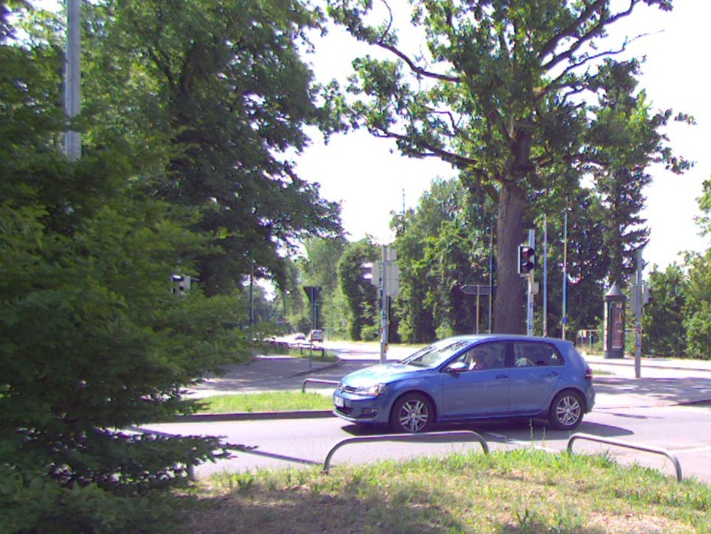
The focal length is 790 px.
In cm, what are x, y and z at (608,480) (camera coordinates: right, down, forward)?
(232, 188, 695)

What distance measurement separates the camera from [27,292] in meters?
3.94

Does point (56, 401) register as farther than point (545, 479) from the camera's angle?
No

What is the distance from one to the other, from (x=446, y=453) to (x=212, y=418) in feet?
16.4

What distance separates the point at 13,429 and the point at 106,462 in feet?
1.87

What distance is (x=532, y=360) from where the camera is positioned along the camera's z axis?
12.0 meters

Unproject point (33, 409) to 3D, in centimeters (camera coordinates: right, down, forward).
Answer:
(-151, 67, 415)

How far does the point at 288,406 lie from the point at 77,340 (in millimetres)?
9482

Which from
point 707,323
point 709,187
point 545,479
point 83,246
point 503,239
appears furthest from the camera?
point 709,187

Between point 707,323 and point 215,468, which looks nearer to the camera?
point 215,468

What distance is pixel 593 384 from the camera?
1257 centimetres

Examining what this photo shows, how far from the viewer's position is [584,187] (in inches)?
2820

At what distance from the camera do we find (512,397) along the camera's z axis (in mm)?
11821

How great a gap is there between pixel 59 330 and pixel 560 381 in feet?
30.8

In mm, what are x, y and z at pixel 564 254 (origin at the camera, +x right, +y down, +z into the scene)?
(19110, -1257, 71164)

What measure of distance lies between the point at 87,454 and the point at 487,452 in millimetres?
5066

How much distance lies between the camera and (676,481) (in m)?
6.86

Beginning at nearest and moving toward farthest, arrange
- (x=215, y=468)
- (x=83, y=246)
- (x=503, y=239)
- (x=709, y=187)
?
(x=83, y=246), (x=215, y=468), (x=503, y=239), (x=709, y=187)

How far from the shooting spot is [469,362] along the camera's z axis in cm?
1183

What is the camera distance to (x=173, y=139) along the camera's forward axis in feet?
16.4

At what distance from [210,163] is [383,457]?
82.0 feet

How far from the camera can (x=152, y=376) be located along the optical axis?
4174mm

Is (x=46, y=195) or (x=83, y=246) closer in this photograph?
(x=83, y=246)
